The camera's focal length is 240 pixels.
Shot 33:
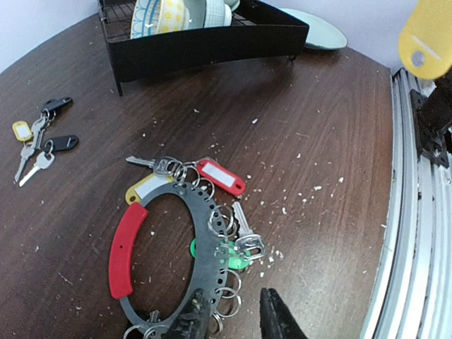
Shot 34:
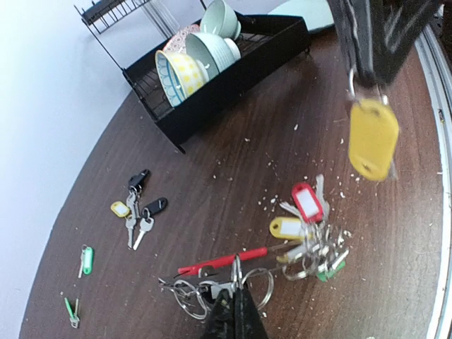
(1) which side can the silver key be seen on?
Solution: left
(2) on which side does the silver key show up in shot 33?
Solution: left
